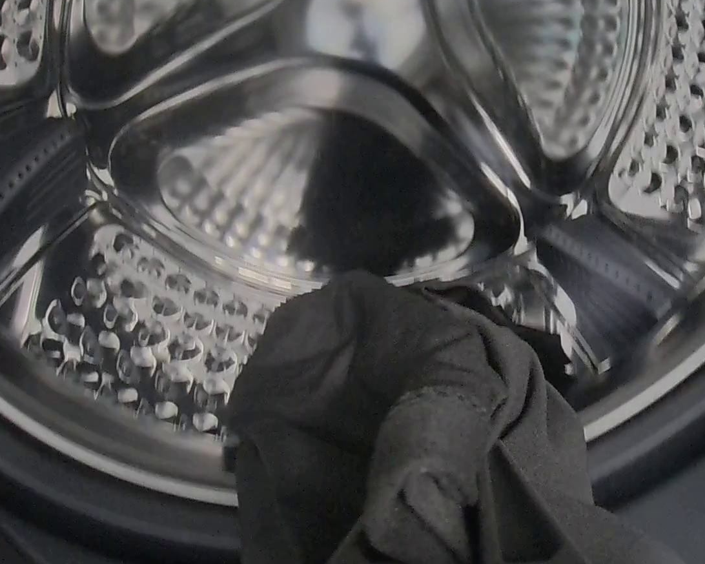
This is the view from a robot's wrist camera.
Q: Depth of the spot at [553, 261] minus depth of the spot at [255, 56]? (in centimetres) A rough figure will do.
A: 5
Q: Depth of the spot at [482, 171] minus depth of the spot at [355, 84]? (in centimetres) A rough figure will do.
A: 5
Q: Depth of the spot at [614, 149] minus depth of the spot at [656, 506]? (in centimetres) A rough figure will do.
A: 17
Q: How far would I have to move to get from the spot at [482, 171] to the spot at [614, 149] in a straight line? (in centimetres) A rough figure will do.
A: 14
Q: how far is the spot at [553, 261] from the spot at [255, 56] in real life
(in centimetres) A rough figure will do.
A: 27
